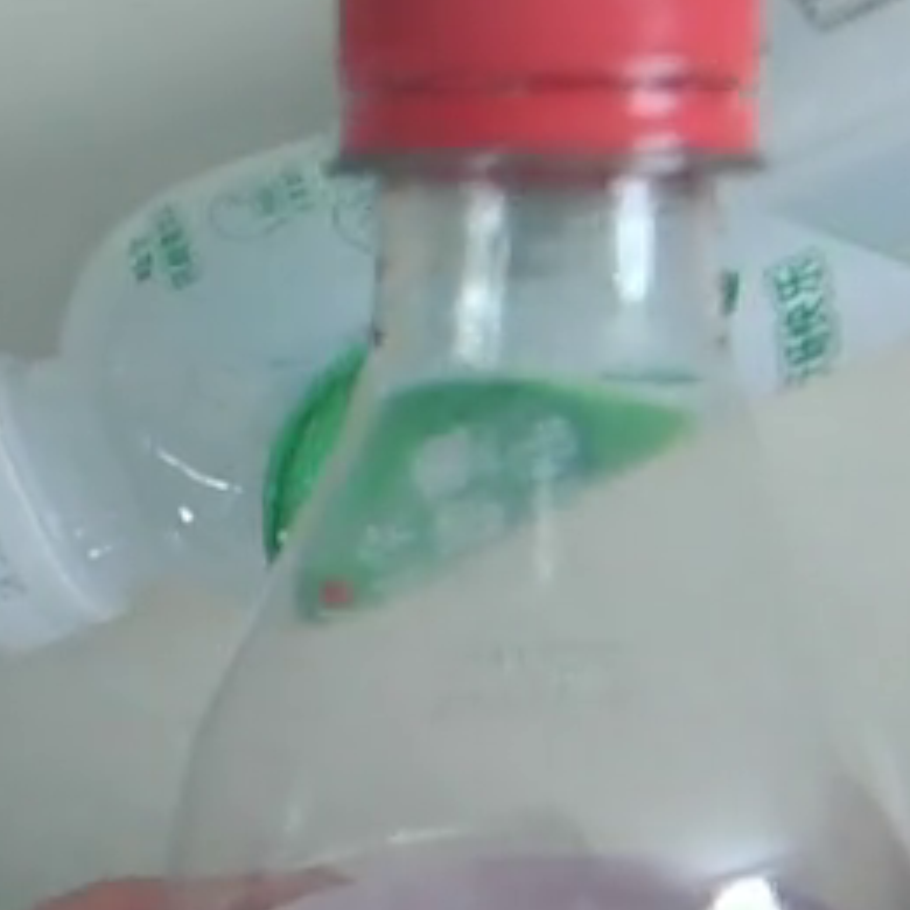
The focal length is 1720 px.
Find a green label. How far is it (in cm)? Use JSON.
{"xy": [467, 456], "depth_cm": 11.4}
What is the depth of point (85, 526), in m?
0.238
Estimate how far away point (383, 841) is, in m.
0.110
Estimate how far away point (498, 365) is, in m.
0.114
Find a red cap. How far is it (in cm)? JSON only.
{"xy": [547, 8], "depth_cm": 10.4}
